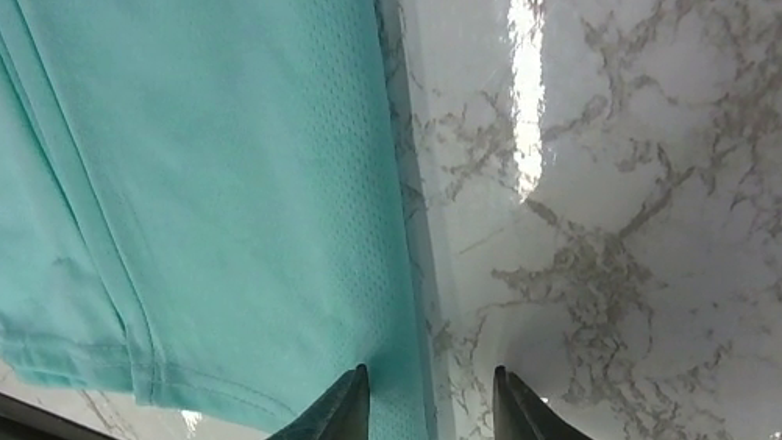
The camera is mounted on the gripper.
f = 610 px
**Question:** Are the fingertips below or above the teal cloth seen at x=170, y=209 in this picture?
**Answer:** In the picture, the fingertips are below the teal cloth seen at x=170, y=209.

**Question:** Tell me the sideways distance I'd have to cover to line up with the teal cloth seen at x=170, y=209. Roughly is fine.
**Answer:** The left/right displacement of the teal cloth relative to the tool tip is 3 inches to the left.

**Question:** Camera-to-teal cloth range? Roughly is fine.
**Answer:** The estimated depth of the teal cloth from the camera is 7 inches.

